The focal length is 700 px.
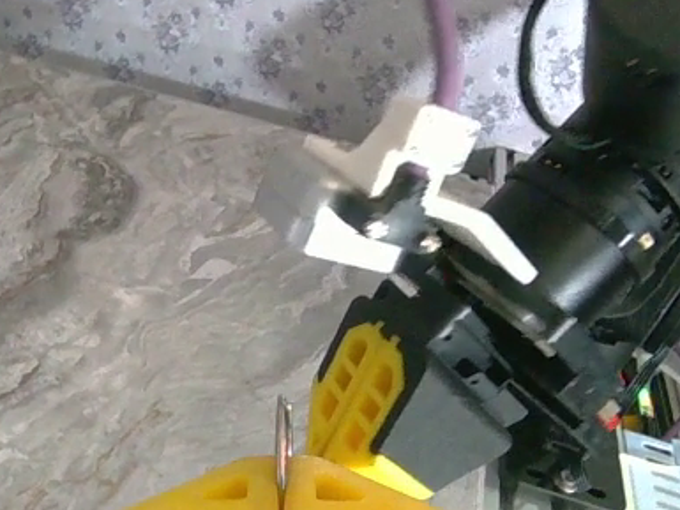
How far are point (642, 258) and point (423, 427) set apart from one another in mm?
93

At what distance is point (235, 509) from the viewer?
75mm

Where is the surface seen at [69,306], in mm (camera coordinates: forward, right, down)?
(443, -178, 34)

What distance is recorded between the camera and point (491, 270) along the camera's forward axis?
0.227 meters

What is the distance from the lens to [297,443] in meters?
0.401

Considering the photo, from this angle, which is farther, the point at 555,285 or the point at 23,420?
the point at 23,420

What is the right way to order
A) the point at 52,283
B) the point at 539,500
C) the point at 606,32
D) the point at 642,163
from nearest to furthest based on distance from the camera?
the point at 606,32, the point at 642,163, the point at 539,500, the point at 52,283

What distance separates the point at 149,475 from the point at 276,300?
0.532ft

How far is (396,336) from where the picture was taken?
244 millimetres

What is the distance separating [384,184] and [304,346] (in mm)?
284

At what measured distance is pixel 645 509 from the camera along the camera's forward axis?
0.424 meters

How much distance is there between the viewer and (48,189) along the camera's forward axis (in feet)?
1.740

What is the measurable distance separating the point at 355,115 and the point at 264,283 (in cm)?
31.4

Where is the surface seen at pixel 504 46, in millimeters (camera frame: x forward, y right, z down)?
(682, 157, -201)

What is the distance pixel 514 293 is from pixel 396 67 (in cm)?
53.6

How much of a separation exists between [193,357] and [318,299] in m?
0.107

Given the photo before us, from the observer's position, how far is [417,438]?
0.779ft

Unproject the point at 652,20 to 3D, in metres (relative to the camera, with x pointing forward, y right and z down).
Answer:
(0.179, 0.077, -0.059)

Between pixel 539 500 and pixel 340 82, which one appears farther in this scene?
pixel 340 82

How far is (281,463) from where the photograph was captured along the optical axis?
0.086 metres

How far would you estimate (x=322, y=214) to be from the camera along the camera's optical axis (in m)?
0.191

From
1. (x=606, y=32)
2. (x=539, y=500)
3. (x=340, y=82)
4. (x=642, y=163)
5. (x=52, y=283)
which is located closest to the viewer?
(x=606, y=32)

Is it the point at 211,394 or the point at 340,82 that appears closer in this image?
the point at 211,394
